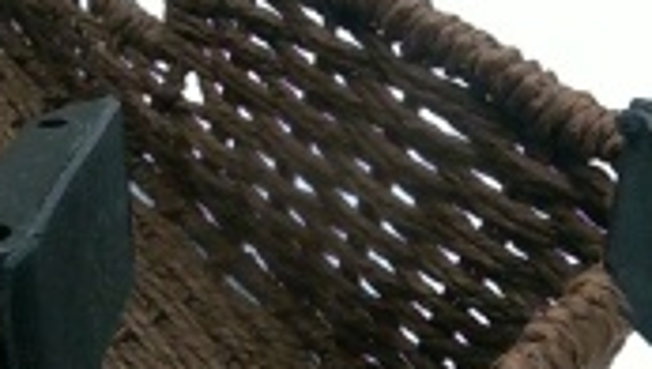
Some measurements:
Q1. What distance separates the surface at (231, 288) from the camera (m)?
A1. 0.249 metres

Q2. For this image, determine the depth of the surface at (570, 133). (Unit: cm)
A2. 14.2 centimetres

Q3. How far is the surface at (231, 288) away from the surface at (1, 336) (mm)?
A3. 174 millimetres

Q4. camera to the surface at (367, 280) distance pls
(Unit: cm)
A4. 20.3 centimetres

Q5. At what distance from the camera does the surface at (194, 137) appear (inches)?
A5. 9.1 inches

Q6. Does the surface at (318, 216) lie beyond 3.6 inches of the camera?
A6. Yes

